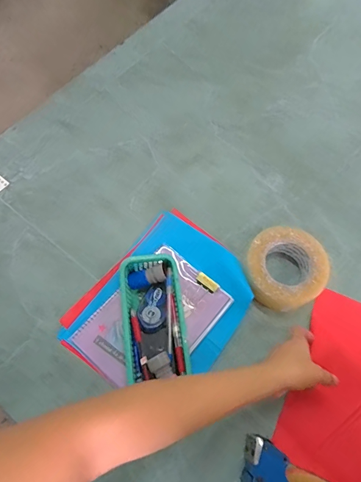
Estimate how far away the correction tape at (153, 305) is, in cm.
54.1
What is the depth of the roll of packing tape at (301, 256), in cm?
58.3
